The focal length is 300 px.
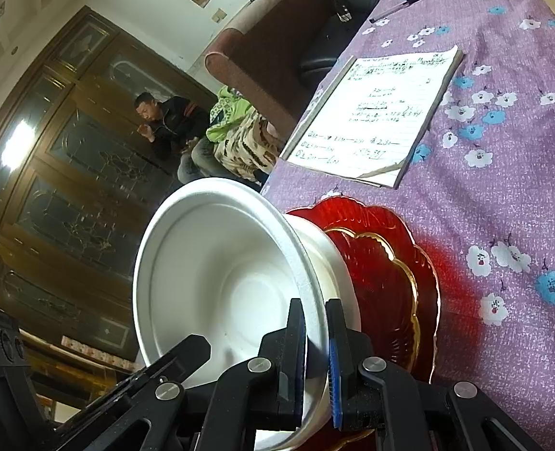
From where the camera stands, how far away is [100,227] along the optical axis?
8.297 feet

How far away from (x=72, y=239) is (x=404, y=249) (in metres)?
3.04

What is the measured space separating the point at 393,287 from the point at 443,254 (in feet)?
0.14

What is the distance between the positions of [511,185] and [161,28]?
325.1 cm

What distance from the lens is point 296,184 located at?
0.32 m

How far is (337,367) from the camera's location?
7.6 centimetres

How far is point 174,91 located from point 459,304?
329.7 centimetres

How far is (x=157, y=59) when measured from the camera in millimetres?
2667

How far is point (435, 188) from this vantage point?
0.19m

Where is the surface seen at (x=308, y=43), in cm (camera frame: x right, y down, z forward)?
(12.8, -91.5, 129.1)

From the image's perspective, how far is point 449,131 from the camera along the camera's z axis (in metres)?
0.20

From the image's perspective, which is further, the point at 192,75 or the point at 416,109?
the point at 192,75

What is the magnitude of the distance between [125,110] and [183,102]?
0.91 meters

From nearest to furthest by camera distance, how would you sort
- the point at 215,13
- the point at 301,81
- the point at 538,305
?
the point at 538,305
the point at 301,81
the point at 215,13

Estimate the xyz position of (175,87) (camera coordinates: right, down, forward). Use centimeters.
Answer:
(-112.3, -147.2, 282.4)

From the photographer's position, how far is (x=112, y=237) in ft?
8.53

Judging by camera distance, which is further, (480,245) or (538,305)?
(480,245)

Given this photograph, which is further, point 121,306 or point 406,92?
point 121,306

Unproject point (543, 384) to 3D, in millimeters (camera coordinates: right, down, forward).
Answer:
(122, 75, 81)

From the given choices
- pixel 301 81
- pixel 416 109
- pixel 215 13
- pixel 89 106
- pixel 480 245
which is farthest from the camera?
pixel 89 106

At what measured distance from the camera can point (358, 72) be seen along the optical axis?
338 mm

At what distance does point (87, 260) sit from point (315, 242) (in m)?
3.02

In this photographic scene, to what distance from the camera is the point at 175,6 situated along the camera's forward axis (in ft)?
6.57
